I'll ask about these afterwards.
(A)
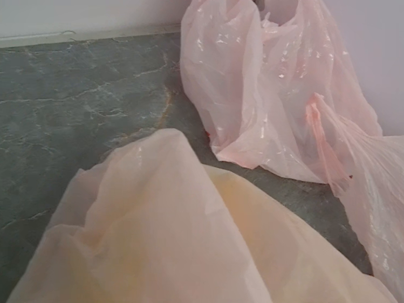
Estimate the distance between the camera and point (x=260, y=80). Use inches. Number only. 16.5
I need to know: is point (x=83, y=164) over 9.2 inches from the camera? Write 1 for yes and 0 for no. 1
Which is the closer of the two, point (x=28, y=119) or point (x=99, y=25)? point (x=28, y=119)
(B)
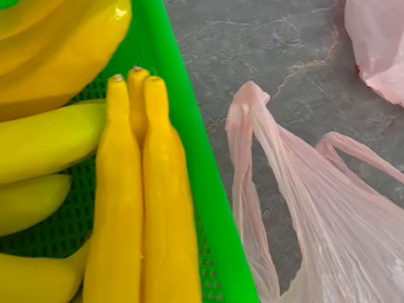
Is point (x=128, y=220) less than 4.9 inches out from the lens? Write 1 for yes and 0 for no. 0
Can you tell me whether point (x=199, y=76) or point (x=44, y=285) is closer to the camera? point (x=44, y=285)
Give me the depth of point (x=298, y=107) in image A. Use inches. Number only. 19.5
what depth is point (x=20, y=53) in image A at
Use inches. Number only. 17.9
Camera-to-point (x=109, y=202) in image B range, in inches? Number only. 8.9
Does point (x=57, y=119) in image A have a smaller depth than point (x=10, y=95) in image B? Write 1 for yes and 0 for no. 0
